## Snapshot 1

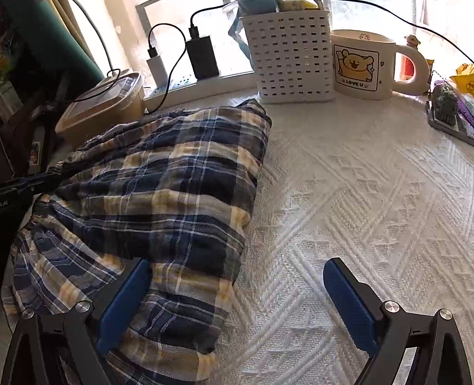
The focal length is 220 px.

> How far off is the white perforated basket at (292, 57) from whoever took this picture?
20.5 cm
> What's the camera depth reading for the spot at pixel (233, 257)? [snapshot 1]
11.8 cm
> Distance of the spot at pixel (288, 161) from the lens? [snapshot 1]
18.5 cm
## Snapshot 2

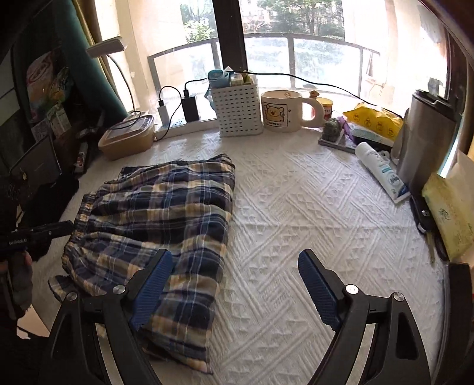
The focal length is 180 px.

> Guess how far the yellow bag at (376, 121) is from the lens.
26.2 cm
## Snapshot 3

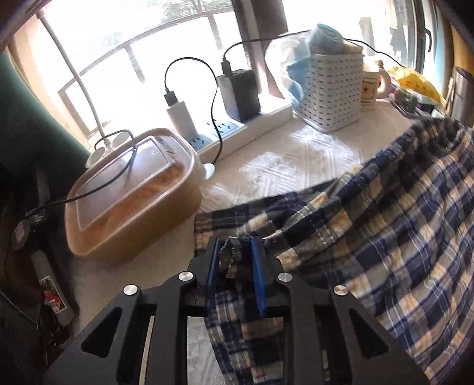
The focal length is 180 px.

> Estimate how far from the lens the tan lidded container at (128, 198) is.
14.3 cm
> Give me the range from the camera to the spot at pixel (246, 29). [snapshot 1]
19.0 cm
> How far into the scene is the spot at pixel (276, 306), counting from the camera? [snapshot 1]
11.2 cm
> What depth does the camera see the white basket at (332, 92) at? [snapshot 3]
17.8 cm
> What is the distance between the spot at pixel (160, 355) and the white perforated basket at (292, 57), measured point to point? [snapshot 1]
27.6 cm
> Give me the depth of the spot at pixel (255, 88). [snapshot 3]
20.9 cm
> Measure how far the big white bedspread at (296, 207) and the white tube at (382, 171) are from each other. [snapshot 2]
16.3 cm
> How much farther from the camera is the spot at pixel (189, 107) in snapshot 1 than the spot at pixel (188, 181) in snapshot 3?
14.9 cm
